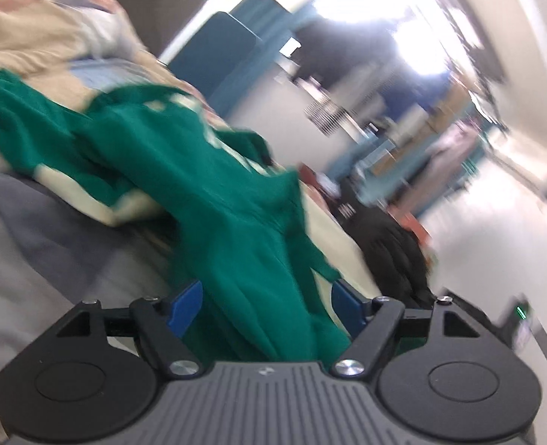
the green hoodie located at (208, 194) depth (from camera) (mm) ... 311
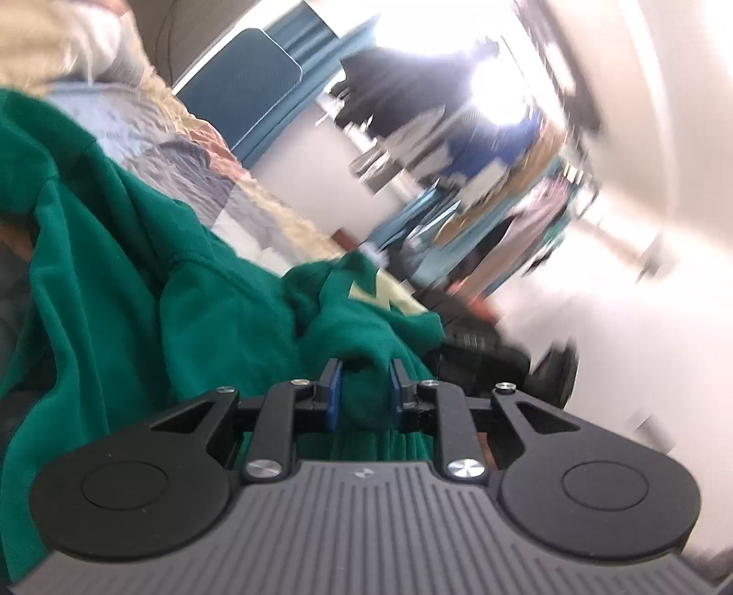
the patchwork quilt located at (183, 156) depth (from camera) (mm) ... 581
